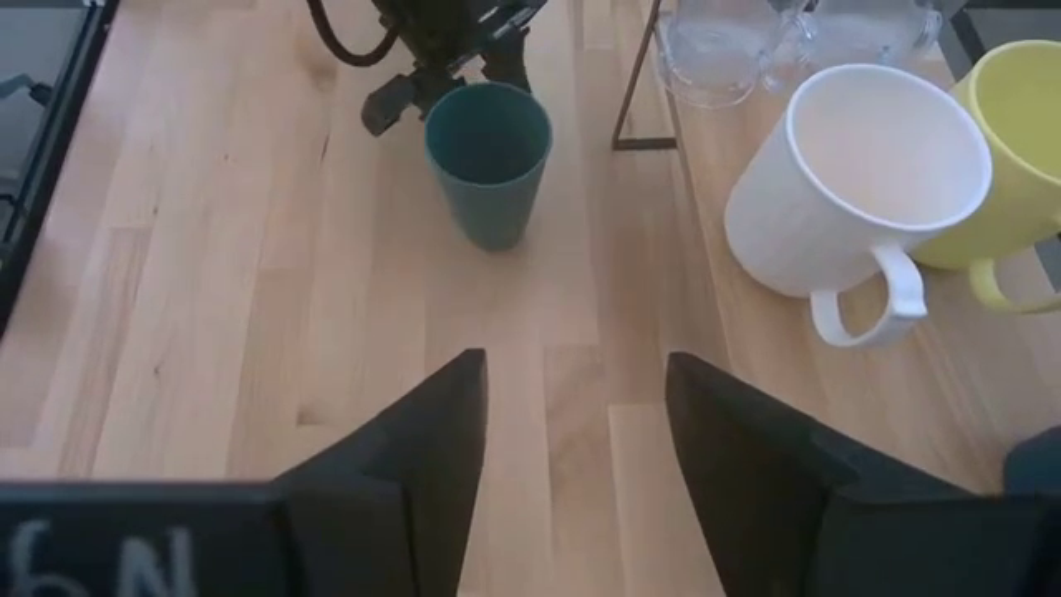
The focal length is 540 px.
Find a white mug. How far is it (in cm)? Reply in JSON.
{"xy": [867, 174], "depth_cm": 25.5}
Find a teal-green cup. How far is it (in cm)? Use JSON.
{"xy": [488, 121], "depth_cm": 39.4}
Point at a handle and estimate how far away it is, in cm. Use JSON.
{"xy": [904, 309], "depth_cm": 21.2}
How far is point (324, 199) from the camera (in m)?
0.48
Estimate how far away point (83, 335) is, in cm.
42.2
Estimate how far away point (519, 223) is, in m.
0.42
